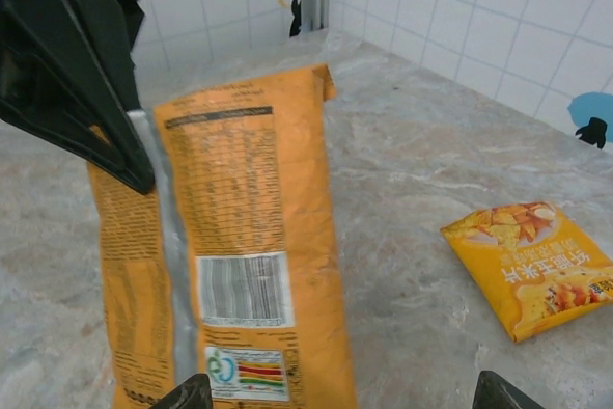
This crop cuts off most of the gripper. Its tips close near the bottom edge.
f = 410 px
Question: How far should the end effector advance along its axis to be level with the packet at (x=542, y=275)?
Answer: Around 23.8 cm to go.

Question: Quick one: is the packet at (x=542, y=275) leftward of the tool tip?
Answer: No.

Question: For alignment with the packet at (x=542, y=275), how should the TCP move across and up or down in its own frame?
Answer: Move the gripper 17.6 cm right and 10.5 cm down.

